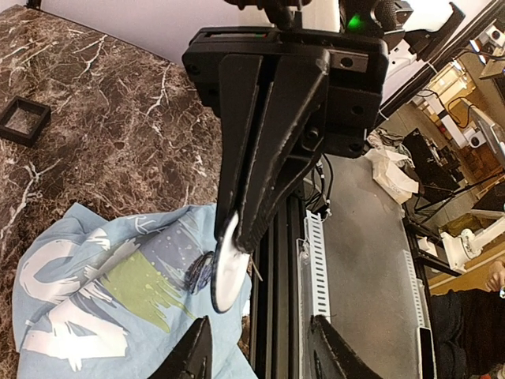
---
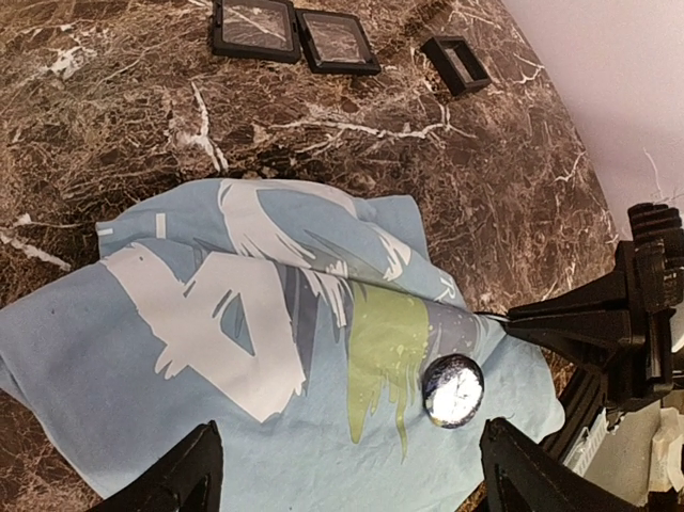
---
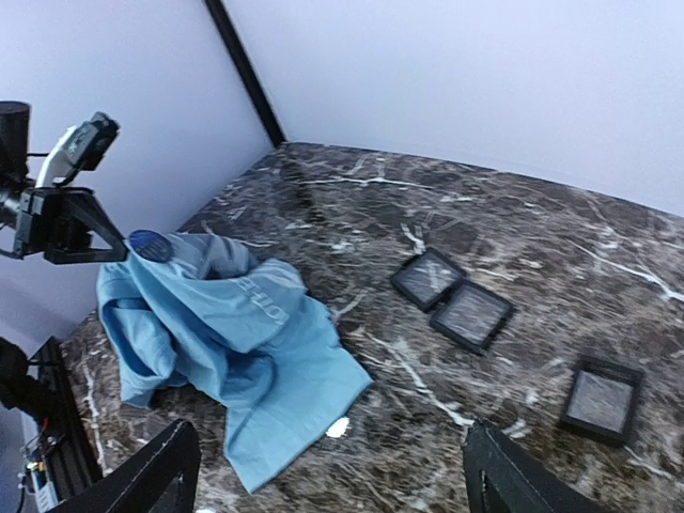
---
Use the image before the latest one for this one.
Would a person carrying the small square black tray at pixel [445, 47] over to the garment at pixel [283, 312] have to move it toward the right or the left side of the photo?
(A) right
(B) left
B
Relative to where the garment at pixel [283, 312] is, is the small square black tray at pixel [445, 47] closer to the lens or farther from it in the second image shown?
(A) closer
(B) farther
B
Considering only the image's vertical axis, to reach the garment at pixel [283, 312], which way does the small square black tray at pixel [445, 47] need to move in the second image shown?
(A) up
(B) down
B
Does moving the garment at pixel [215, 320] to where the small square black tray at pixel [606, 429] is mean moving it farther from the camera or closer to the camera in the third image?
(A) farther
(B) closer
B
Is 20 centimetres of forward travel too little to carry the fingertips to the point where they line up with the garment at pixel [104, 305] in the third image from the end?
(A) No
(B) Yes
A
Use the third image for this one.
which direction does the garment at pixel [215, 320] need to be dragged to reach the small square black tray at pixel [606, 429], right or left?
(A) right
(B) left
A
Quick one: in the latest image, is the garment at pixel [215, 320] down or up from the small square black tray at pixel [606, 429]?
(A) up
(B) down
A
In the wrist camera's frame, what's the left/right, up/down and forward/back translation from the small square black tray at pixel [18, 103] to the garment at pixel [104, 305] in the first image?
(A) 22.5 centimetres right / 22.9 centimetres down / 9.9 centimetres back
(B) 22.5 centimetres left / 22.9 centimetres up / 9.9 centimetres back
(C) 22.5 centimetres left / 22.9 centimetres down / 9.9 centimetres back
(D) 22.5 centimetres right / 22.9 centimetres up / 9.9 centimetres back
A
